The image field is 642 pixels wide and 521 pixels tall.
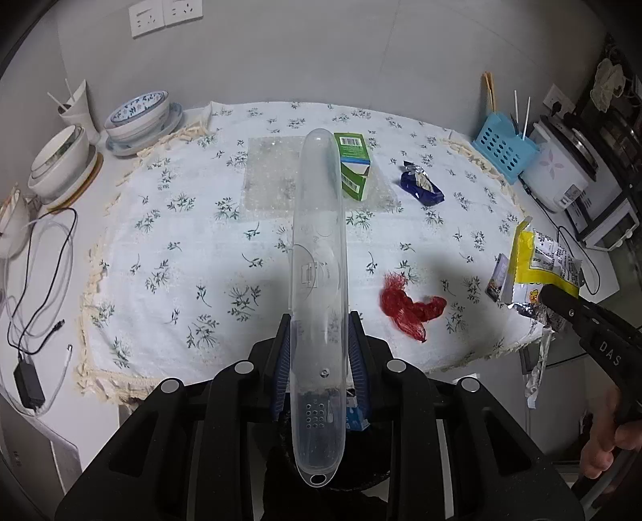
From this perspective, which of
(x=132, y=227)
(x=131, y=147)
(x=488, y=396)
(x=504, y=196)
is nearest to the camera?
(x=488, y=396)

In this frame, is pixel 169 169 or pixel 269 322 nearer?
pixel 269 322

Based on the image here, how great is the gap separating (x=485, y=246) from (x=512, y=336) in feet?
0.535

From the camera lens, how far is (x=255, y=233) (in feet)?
1.030

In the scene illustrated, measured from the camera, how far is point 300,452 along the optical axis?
10.4cm

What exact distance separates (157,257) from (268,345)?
0.272 m

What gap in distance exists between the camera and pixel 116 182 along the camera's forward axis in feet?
1.088

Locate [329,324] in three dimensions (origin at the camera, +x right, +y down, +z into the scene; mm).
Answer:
(6, 33, 129)

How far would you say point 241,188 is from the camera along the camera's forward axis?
1.138ft

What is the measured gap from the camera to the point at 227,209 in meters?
0.326

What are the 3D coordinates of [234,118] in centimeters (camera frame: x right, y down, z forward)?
(-18.0, -31.3, 44.2)

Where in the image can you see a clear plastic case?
(319, 257)

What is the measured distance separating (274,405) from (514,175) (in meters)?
0.703

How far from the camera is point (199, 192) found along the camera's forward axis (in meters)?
0.336

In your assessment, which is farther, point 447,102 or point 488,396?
point 447,102

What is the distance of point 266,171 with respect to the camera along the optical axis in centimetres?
36.9

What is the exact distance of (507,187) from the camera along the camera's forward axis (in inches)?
17.61

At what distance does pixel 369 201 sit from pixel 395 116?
32.9 cm
